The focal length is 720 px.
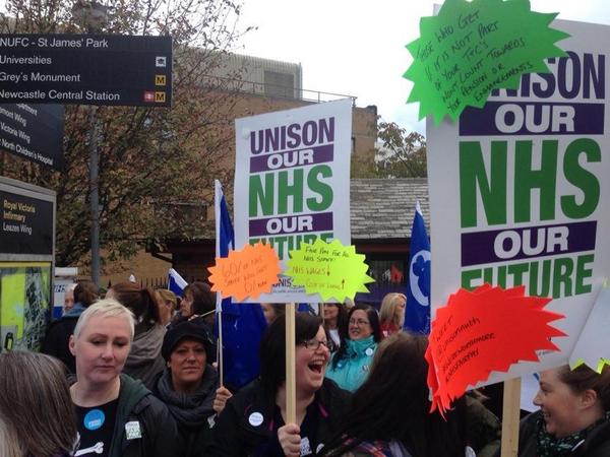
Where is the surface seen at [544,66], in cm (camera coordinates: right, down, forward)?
(70, -47, 209)

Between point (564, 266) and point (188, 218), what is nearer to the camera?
point (564, 266)

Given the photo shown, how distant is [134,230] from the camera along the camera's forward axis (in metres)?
13.0

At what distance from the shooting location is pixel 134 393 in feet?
10.3

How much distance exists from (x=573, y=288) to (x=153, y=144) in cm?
1076

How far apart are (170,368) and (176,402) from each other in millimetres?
268

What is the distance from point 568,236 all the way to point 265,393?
1.76 meters

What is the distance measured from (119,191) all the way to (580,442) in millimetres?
10660

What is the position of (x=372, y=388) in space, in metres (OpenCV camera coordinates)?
(0.24, 0.57, 2.58)

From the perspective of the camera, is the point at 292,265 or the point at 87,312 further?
the point at 292,265

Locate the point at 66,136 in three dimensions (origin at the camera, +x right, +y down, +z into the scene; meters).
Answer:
(-3.81, -1.47, 11.48)

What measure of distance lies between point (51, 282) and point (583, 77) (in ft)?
15.3

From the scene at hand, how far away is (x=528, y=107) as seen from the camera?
2.20 meters

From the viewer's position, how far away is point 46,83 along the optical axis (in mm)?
5434

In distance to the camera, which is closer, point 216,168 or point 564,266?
point 564,266

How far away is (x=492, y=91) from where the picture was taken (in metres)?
2.17

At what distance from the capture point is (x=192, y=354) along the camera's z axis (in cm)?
399

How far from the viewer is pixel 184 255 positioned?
1880 cm

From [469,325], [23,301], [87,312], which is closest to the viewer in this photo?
[469,325]

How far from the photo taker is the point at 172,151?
12430mm

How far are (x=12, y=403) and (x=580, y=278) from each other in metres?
1.97

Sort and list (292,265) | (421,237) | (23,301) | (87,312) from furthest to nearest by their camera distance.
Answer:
(421,237) → (23,301) → (292,265) → (87,312)

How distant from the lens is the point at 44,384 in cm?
260
